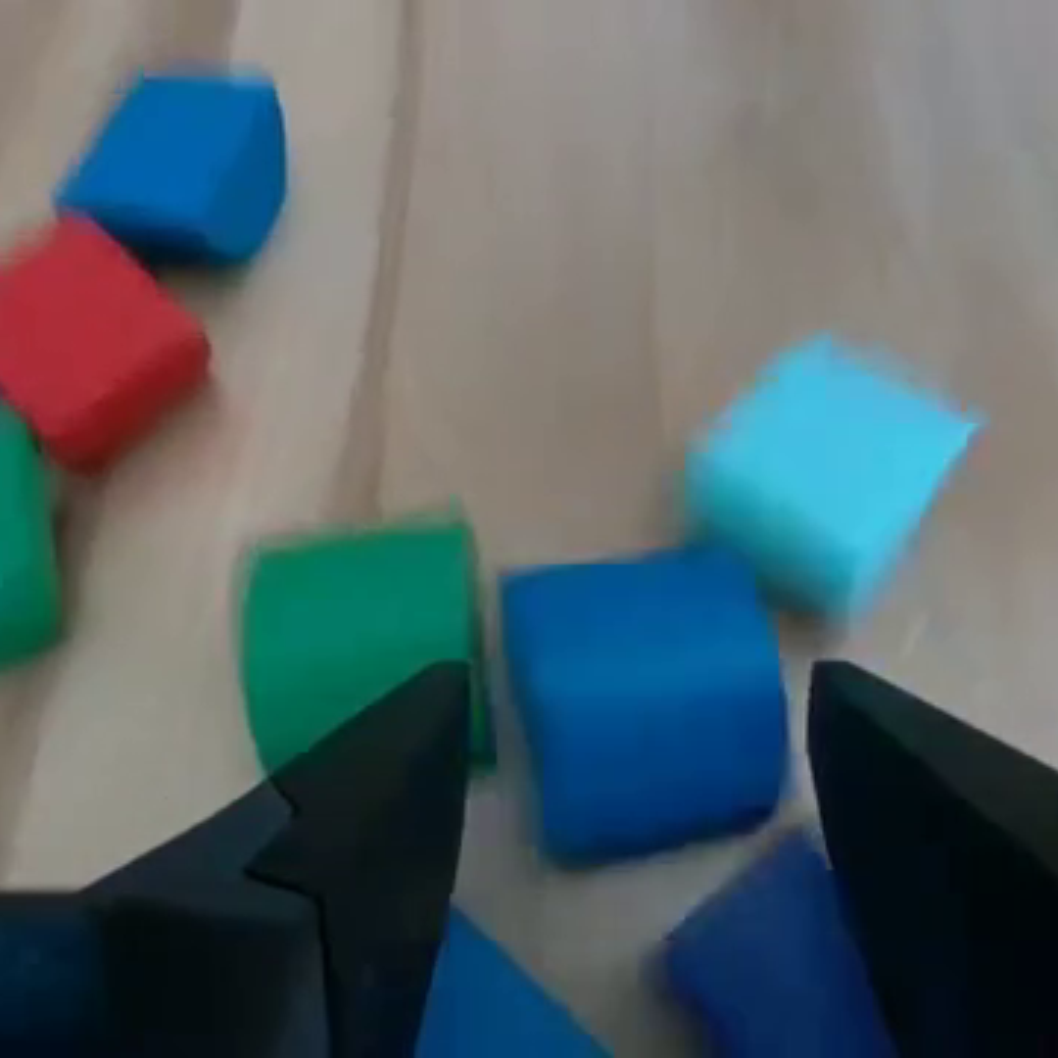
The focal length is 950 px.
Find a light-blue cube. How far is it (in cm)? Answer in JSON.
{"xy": [821, 465], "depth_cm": 13.0}
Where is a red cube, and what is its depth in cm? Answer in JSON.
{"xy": [89, 351], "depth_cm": 15.1}
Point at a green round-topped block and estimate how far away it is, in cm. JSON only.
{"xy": [362, 592], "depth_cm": 12.6}
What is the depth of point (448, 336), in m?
0.170
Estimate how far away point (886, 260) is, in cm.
16.9
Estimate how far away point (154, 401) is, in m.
0.158
